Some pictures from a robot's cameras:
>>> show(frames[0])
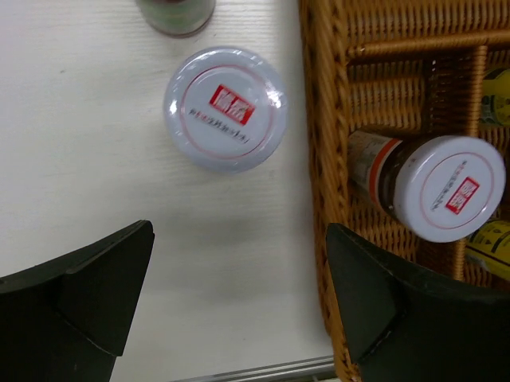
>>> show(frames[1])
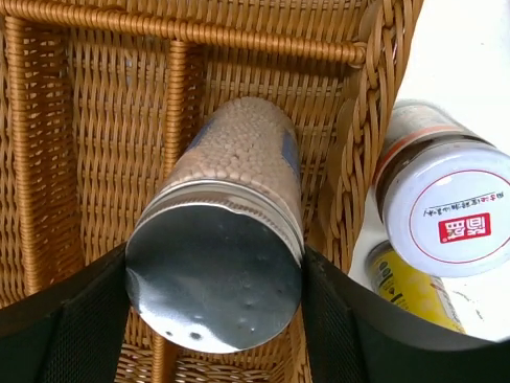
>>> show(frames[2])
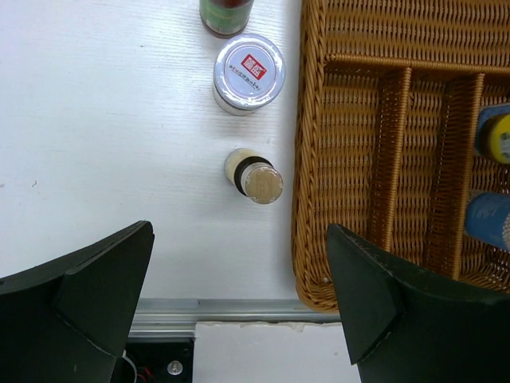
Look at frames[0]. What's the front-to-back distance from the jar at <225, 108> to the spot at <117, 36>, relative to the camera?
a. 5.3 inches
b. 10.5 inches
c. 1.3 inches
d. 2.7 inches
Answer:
d
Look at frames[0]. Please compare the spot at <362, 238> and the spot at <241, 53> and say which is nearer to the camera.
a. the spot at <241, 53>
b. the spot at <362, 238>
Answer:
b
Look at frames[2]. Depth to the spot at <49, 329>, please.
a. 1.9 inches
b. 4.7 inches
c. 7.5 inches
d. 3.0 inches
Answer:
d
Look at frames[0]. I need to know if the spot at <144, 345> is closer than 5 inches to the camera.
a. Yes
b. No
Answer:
b
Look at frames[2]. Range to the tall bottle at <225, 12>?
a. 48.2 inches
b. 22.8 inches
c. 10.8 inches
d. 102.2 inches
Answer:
c
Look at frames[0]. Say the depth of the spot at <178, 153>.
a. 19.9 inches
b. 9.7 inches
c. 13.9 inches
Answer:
b
